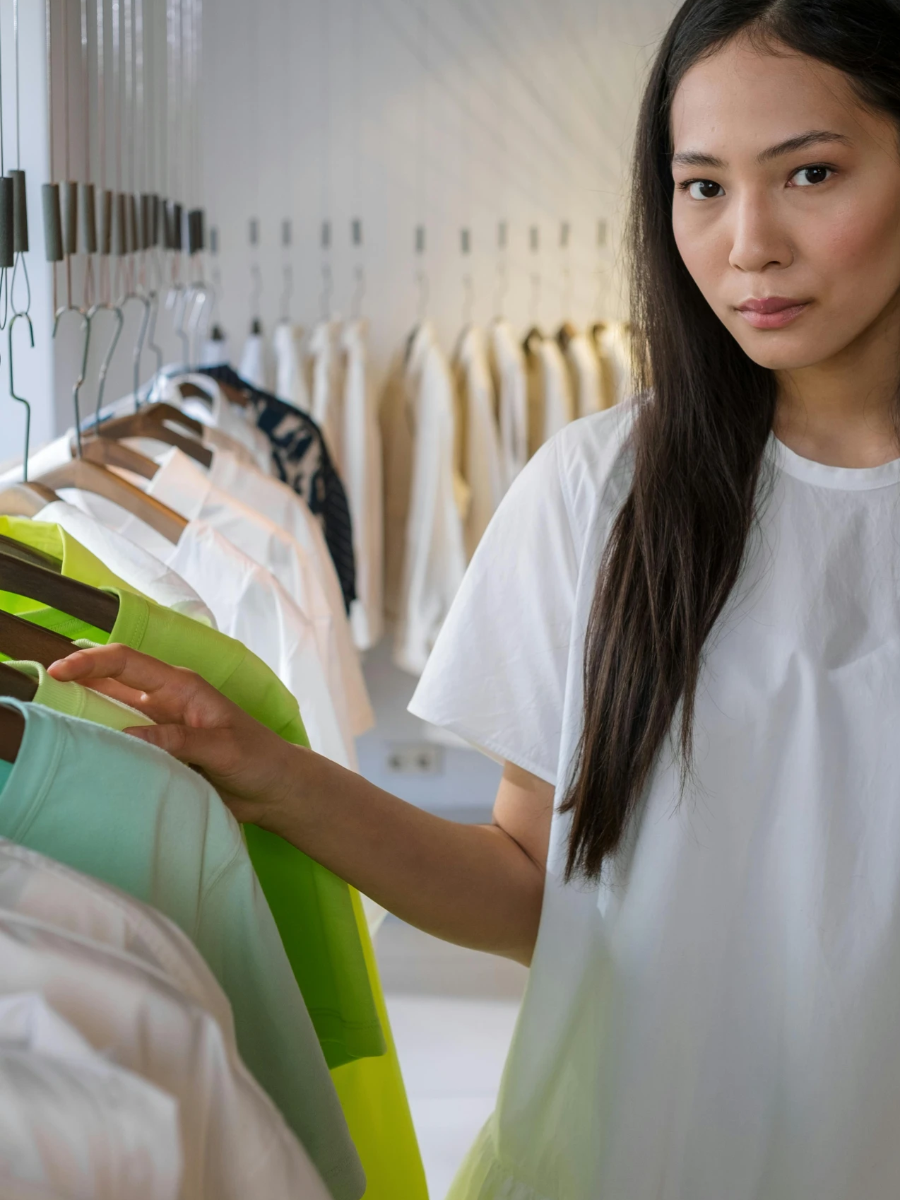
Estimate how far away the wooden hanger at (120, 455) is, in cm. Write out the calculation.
Endpoints: (82, 443), (157, 469)
Real size: about 9.6 cm
Apparent size = sqrt((157 - 82)^2 + (469 - 443)^2) = 79 px
Focal length: about 1460 px
Depth = focal length * real size / apparent size = 1460 * 9.6 / 79 = 177.4 cm
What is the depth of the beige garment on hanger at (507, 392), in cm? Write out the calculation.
Endpoints: (503, 319), (520, 471)
Real size: about 31.6 cm
Apparent size = sqrt((520 - 503)^2 + (471 - 319)^2) = 153 px
Depth = focal length * real size / apparent size = 1460 * 31.6 / 153 = 301.5 cm
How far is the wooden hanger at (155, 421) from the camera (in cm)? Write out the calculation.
Endpoints: (97, 425), (204, 425)
Real size: about 14.7 cm
Apparent size = 204 - 97 = 107 px
Depth = focal length * real size / apparent size = 1460 * 14.7 / 107 = 200.6 cm
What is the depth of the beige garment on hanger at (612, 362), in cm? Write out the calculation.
Endpoints: (608, 321), (624, 400)
Real size: about 16.8 cm
Apparent size = sqrt((624 - 608)^2 + (400 - 321)^2) = 81 px
Depth = focal length * real size / apparent size = 1460 * 16.8 / 81 = 302.8 cm
